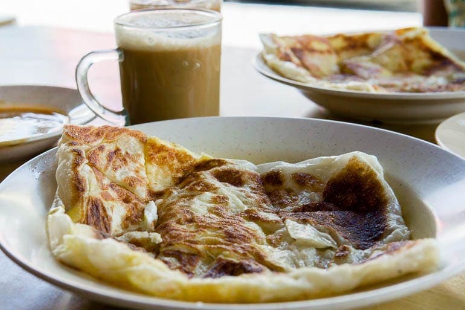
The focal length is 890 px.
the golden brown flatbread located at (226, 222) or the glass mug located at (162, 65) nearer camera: golden brown flatbread
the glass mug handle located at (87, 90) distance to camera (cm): 61
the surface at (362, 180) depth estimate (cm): 48
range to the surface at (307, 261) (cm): 43
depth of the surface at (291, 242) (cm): 45
